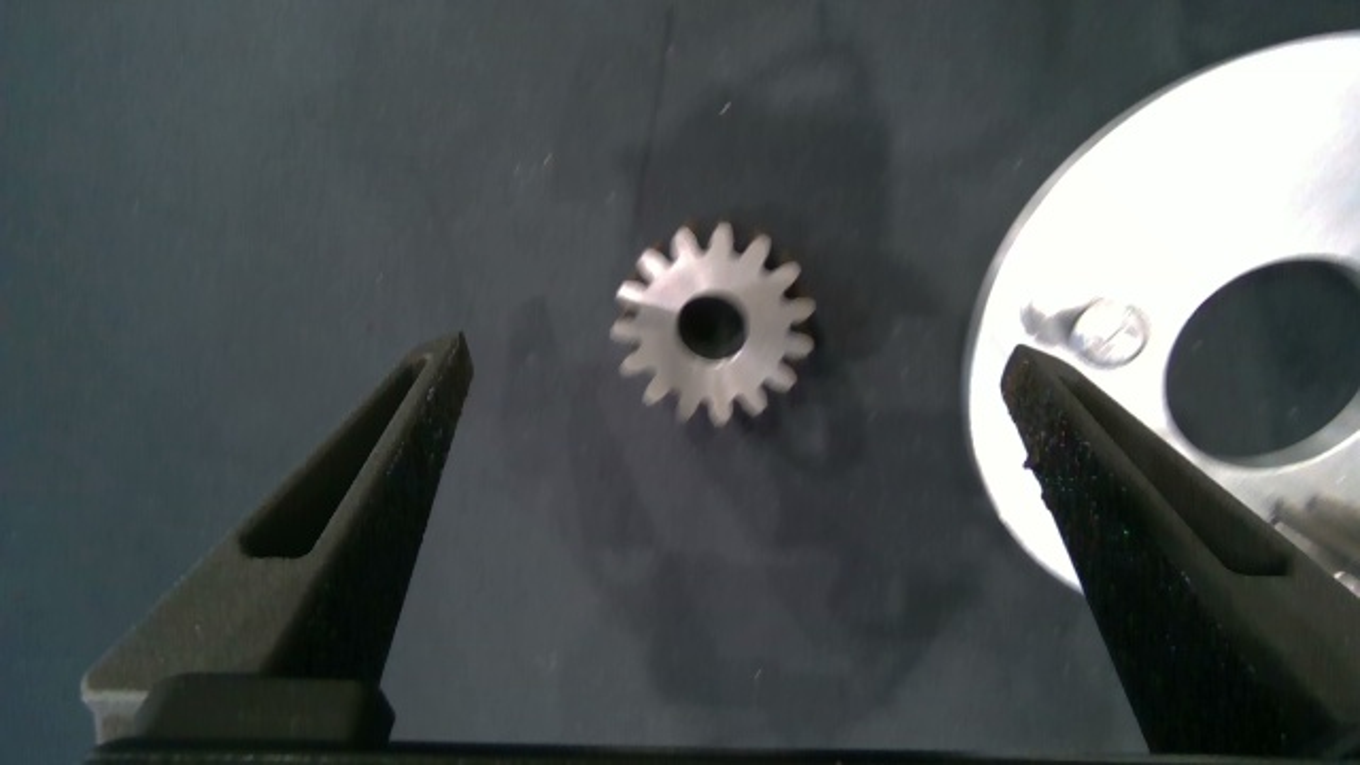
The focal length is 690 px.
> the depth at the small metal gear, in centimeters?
14.7 cm
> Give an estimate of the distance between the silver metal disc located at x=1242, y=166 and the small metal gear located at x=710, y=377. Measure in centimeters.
12.1 cm
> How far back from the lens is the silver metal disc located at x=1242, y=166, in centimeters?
14.5 cm
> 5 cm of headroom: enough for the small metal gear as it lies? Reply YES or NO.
YES
